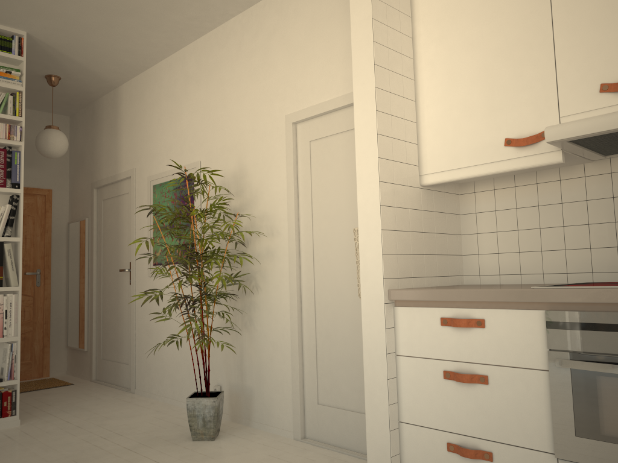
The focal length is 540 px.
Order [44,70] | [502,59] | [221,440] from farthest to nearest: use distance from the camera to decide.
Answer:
[44,70]
[221,440]
[502,59]

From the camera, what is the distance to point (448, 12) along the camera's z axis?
225cm

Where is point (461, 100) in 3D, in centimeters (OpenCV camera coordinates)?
(62, -52, 218)

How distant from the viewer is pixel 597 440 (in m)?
1.56

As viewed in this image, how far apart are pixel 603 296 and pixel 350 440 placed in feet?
6.13

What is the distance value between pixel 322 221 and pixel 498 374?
1.63 meters

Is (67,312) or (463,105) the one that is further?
(67,312)

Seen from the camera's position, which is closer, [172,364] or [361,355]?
[361,355]

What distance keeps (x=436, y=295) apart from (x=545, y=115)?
0.76m

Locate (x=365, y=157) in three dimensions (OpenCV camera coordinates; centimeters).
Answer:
(23, -29, 218)

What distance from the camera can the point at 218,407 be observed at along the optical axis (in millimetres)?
3322

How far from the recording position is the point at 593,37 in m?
1.84

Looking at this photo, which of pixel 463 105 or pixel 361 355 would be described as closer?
pixel 463 105

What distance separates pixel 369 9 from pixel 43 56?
3423 millimetres

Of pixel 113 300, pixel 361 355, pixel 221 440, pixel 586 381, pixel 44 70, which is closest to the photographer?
pixel 586 381

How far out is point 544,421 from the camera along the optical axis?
1.68 m

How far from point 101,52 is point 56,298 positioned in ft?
9.32

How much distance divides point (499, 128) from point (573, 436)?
111 centimetres

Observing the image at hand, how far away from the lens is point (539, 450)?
66.8 inches

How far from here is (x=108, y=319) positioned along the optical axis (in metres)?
5.27

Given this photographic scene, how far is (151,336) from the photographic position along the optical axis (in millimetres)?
4579

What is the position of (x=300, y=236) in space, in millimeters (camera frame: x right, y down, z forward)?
(-55, 57, 3360)

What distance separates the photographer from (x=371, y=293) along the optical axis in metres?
2.13
